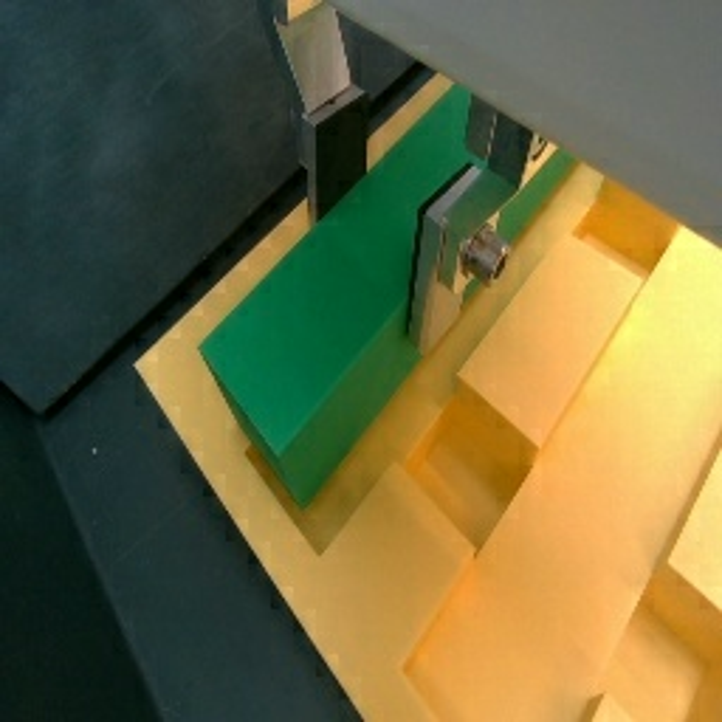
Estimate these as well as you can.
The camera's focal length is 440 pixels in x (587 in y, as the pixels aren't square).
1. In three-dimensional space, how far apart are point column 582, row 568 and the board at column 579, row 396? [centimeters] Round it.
5
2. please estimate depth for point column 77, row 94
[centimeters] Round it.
24
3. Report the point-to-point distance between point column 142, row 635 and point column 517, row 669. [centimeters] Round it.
15
